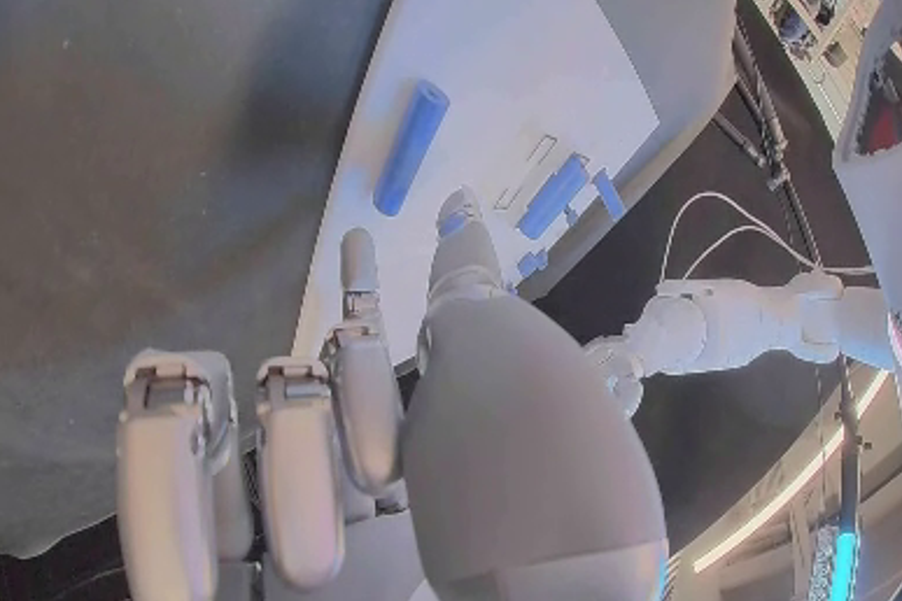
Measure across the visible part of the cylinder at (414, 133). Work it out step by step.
True size ≈ 4.8 cm
Opposite edges: (380, 207), (436, 87)
Size in the image = √((436 − 380)² + (207 − 87)²) = 132 px
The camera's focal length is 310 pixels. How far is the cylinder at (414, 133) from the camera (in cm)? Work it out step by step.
Depth = focal length × true size ÷ size in the image = 310 × 4.8 ÷ 132 = 11.3 cm
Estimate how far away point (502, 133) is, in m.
0.165
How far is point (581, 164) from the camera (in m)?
0.197
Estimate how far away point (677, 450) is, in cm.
82.6
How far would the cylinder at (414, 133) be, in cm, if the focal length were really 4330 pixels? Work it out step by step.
Depth = focal length × true size ÷ size in the image = 4330 × 4.8 ÷ 132 = 157.5 cm
